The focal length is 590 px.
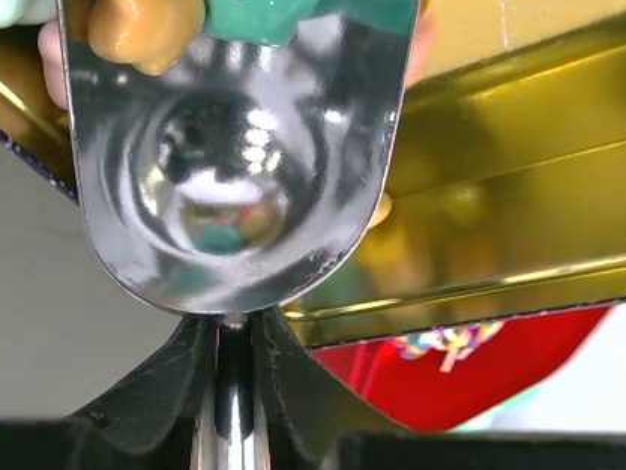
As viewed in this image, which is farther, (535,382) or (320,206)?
(535,382)

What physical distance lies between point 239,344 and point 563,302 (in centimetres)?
10.1

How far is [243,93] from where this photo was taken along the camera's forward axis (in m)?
0.11

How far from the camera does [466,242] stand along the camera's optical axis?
7.36 inches

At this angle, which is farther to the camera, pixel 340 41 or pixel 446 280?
pixel 446 280

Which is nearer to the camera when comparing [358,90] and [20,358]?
[358,90]

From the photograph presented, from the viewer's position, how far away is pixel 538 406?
62.6 centimetres

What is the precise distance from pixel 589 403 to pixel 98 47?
1.920 feet

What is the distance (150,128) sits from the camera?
105 mm

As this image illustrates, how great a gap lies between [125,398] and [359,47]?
73mm

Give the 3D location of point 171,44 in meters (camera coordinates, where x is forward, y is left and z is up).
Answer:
(0.098, 0.024, 0.033)

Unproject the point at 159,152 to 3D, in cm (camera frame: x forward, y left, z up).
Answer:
(10.7, 2.8, 1.5)

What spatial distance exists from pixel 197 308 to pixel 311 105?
4.6 cm

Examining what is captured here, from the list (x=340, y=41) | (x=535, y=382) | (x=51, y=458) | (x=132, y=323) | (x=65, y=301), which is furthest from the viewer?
(x=535, y=382)

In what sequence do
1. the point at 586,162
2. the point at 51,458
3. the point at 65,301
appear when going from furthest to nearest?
the point at 65,301 → the point at 586,162 → the point at 51,458

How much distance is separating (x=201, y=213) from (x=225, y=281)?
1.5 centimetres

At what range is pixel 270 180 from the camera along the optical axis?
0.11 meters

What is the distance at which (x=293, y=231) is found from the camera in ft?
0.39

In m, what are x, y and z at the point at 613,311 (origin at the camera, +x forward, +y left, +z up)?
(0.521, -0.252, -0.064)

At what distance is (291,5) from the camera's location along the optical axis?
104 millimetres

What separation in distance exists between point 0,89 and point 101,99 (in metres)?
0.03

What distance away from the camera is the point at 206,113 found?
4.25 inches

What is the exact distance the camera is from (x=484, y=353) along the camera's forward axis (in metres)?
0.42
